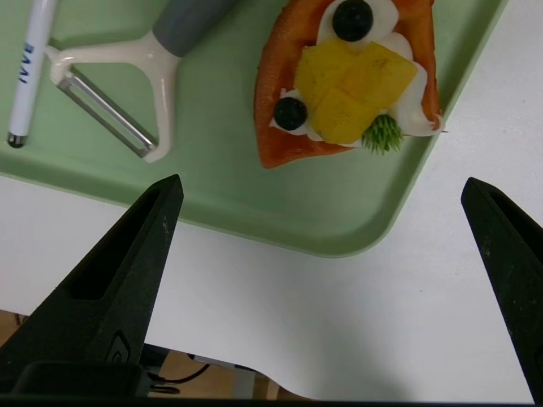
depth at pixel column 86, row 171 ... 21.7 cm
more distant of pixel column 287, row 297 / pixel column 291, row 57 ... pixel column 287, row 297
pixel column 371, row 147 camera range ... 14.3 cm
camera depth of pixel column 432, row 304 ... 24.6 cm
